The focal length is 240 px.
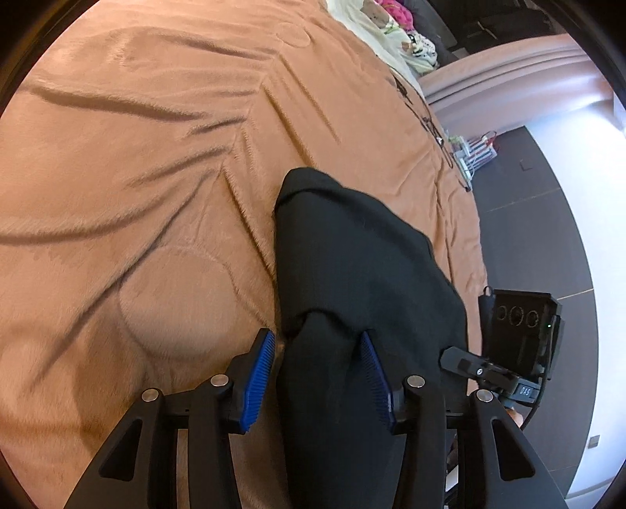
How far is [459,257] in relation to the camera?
412mm

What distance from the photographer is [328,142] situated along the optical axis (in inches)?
7.36

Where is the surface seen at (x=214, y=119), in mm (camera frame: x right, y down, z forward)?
(-60, -91, 115)

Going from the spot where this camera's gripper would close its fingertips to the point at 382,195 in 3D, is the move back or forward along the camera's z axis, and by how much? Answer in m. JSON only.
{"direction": "forward", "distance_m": 0.104}

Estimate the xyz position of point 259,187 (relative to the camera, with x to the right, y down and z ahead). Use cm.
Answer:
(-3.1, -4.8, 13.0)

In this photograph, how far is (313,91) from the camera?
195mm

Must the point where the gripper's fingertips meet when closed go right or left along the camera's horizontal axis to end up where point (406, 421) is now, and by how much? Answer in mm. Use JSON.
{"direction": "right", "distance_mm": 27}

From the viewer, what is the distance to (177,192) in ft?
0.312

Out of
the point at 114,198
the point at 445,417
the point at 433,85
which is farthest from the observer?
the point at 433,85

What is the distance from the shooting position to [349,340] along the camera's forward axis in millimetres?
106

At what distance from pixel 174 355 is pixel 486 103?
1.836m

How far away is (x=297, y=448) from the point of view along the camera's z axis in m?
0.084

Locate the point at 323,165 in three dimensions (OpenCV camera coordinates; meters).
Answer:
(0.007, -0.080, 0.171)

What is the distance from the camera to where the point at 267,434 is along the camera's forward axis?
0.319 ft

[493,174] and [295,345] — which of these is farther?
[493,174]

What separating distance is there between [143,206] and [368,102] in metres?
0.332

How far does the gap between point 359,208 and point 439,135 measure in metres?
0.739

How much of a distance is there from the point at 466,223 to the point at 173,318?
2.125 feet

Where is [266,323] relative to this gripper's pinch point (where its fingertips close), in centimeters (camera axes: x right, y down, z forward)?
(-2.3, -0.9, -1.6)

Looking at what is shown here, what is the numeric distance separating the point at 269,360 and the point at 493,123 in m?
1.920

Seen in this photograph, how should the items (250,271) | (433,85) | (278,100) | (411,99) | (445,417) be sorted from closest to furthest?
(445,417) → (250,271) → (278,100) → (411,99) → (433,85)

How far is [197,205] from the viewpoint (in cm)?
10.3

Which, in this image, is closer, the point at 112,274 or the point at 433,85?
the point at 112,274

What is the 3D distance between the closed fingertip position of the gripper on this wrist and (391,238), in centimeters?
7.3

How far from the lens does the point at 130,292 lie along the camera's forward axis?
7.3cm

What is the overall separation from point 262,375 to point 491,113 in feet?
6.161

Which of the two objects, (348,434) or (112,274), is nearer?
(112,274)
